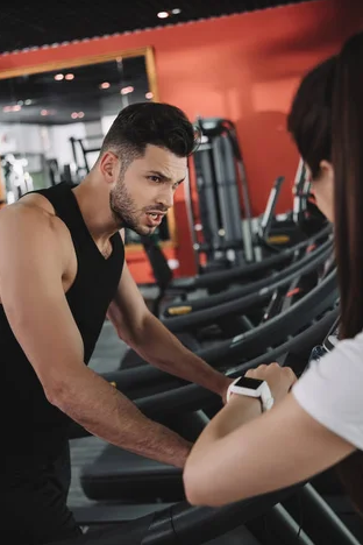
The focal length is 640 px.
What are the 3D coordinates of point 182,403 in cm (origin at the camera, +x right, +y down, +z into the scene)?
(0, 35, 175)

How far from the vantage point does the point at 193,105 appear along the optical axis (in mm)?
8222

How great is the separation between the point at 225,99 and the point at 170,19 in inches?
46.1

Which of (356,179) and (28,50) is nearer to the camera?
(356,179)

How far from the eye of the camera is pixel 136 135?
5.12 feet

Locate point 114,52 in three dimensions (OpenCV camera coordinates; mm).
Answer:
(-864, -2835, 8300)

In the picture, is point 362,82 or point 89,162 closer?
point 362,82

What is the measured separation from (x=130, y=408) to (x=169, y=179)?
599 millimetres

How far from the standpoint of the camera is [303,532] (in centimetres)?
179

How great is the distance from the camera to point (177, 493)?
280cm

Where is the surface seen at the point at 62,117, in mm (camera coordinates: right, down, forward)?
(-1603, -2089, 8658)

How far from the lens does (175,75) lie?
8.21m

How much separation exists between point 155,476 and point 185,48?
6.49 meters

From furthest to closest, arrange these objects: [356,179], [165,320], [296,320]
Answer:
[165,320]
[296,320]
[356,179]

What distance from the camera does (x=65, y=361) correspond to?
1.31 meters

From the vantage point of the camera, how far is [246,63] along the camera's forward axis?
26.2 ft

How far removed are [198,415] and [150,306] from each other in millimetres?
4929

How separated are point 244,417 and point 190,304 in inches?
111

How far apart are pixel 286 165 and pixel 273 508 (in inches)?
266

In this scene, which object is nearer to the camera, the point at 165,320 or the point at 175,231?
the point at 165,320

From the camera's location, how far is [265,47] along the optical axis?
25.9 ft

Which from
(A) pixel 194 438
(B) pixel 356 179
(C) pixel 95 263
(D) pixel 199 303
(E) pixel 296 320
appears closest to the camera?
(B) pixel 356 179

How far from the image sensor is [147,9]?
721cm
